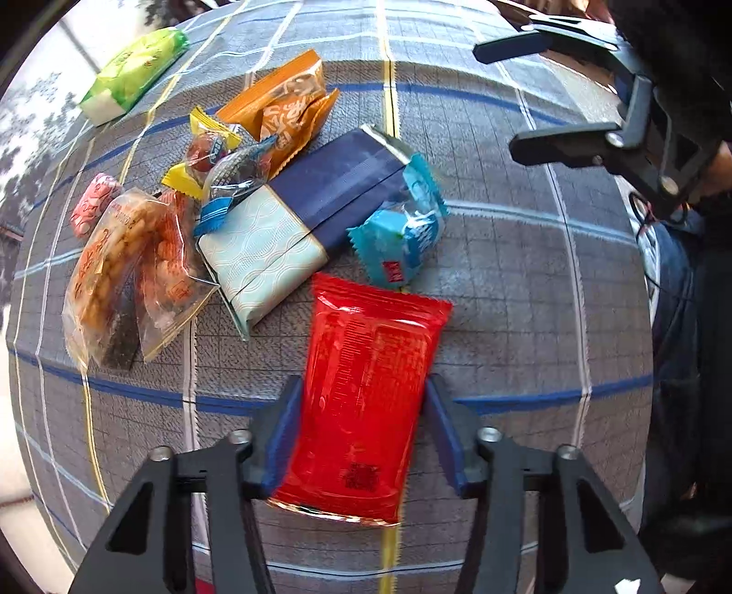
Measured from the camera, the spot at pixel column 320, row 302 is 105 mm away.
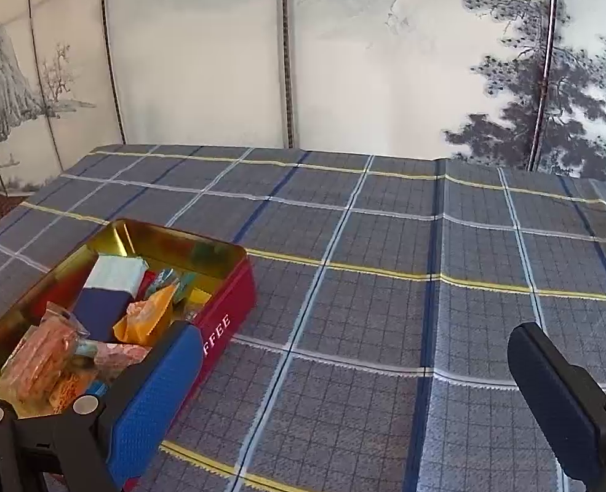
Measured from the camera, the spot at pixel column 266, row 237 is 422 mm away.
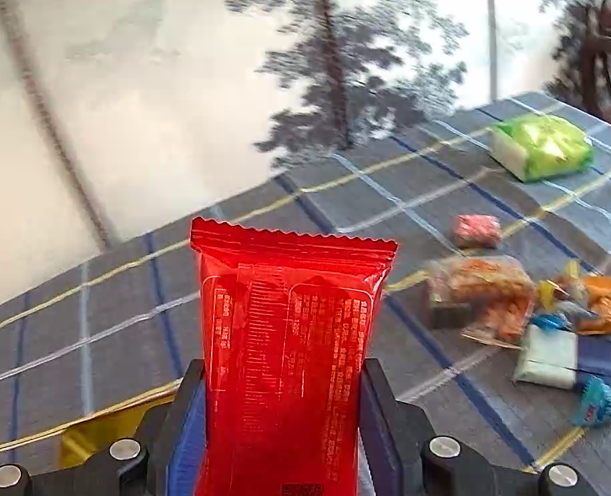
Measured from the camera, the spot at pixel column 475, row 266 is 347 mm away.
